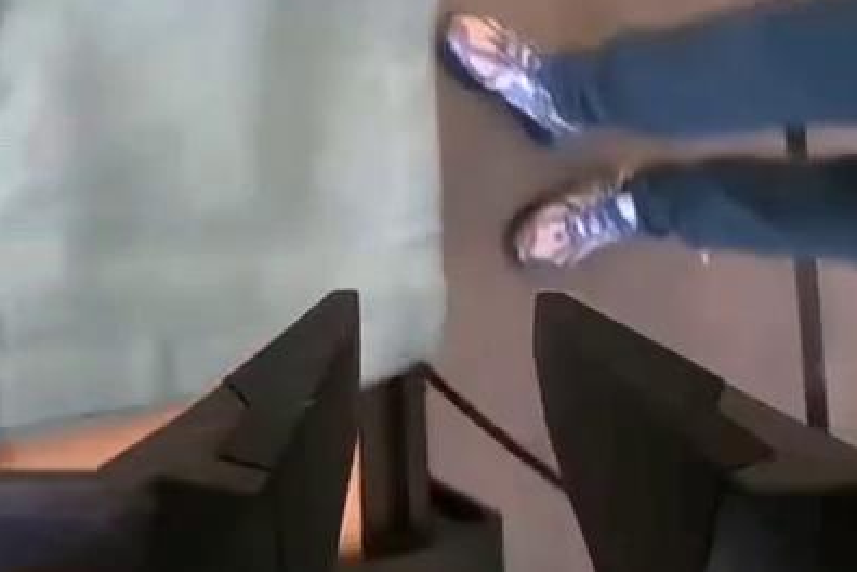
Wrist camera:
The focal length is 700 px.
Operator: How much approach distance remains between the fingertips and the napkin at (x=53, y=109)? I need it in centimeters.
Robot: Approx. 5.0 centimeters.
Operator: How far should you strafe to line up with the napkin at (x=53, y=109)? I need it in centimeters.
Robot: I'd say 8.0 centimeters left.
